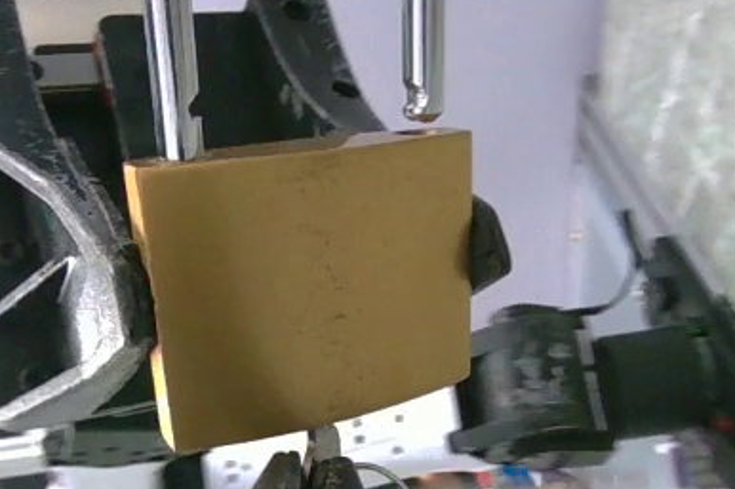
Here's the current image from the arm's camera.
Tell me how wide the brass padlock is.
To grasp the brass padlock, the gripper must open about 5.2 cm.
